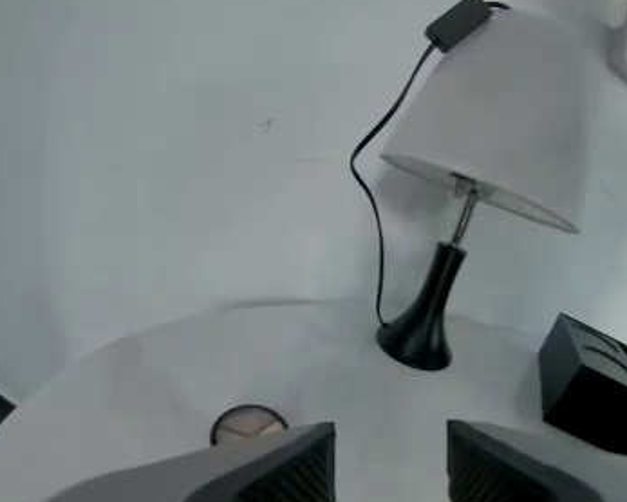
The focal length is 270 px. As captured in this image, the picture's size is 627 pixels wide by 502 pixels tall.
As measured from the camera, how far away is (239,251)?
42.0cm

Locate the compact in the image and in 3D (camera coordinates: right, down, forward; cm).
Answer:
(248, 423), at (-4.7, 10.6, 15.7)

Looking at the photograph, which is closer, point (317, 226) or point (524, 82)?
point (524, 82)

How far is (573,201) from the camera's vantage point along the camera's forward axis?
145 millimetres

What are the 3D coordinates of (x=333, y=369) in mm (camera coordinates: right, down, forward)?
(15, 112, 245)

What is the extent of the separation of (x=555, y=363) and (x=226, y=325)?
0.394 m

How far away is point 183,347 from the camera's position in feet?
0.797

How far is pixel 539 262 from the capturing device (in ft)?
1.194

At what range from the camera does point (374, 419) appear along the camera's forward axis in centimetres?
18.9

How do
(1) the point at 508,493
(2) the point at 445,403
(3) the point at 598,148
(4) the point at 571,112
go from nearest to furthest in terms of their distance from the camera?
(1) the point at 508,493 < (4) the point at 571,112 < (2) the point at 445,403 < (3) the point at 598,148

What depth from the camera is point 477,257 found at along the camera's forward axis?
0.379 meters

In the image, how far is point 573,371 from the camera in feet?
0.558

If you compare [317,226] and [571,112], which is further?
[317,226]

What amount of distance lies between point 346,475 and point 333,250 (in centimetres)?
30.1

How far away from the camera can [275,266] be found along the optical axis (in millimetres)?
418

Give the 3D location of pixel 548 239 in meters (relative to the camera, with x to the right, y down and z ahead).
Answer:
(0.391, -0.034, 0.353)

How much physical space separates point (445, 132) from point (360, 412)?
22.9 centimetres

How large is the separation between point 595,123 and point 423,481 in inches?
22.86
